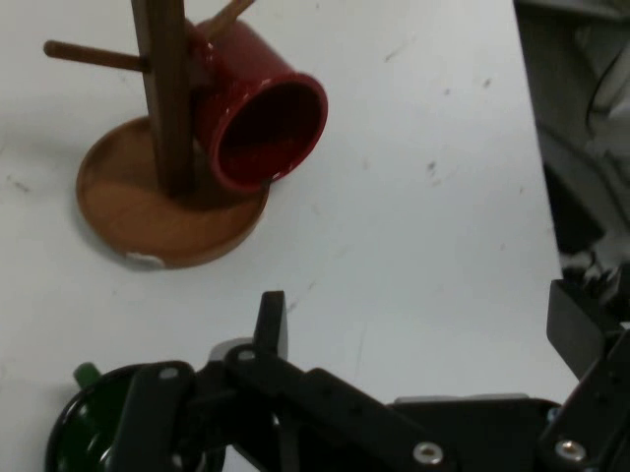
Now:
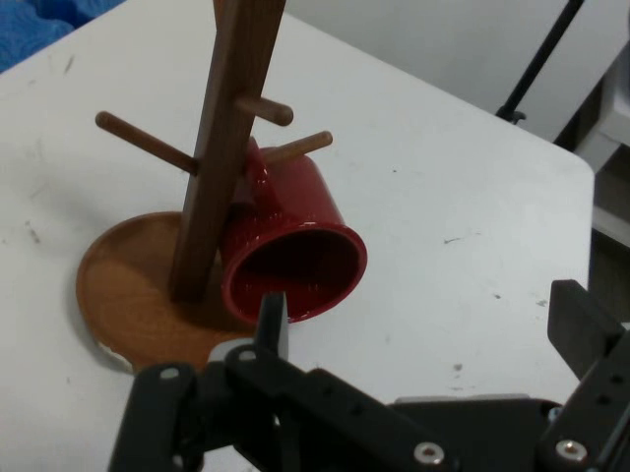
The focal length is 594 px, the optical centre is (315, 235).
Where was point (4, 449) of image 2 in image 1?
[89, 362]
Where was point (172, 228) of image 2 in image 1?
[140, 134]
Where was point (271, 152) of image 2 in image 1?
[207, 26]
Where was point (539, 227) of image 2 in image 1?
[468, 14]
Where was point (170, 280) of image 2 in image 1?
[161, 180]
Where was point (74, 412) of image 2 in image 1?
[132, 314]
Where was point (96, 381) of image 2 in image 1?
[138, 284]
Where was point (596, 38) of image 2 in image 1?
out of view
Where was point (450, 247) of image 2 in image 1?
[394, 63]
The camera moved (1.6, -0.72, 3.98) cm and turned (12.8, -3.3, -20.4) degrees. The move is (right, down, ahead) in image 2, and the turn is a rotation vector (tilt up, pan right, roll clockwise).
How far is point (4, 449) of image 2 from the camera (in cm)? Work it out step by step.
In image 1: (89, 362)
Lens distortion: small
Corrected for the turn = (89, 362) rotated by (-12.8, 3.3, 20.4) degrees = (60, 415)
Parallax in x = 60 − 4 = 56 px
Pixels from centre = 60 − 315 = -255 px
Depth = (focal length × move right − pixels from centre × move ahead) / parallax = (594 × 1.6 − (-255) × 3.98) / 56 = (950.4 − (-1014.9)) / 56 = 1965.3 / 56 = 35.1 cm
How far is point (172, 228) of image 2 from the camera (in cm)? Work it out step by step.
In image 1: (140, 134)
Lens distortion: small
Corrected for the turn = (140, 134) rotated by (-12.8, 3.3, 20.4) degrees = (201, 219)
Parallax in x = 201 − 172 = 29 px
Pixels from centre = 201 − 315 = -114 px
Depth = (focal length × move right − pixels from centre × move ahead) / parallax = (594 × 1.6 − (-114) × 3.98) / 29 = (950.4 − (-453.72)) / 29 = 1404.12 / 29 = 48.4 cm
